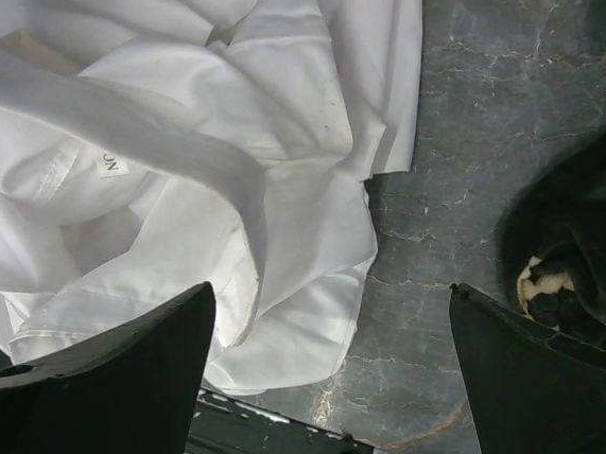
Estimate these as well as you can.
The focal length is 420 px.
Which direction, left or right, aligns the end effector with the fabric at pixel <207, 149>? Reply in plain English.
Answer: In the photo, the fabric at pixel <207, 149> is found to the left of the gripper.
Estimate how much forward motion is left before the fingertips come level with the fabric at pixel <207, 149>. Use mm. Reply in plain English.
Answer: The axial distance from the jaws to the fabric at pixel <207, 149> is 95 mm.
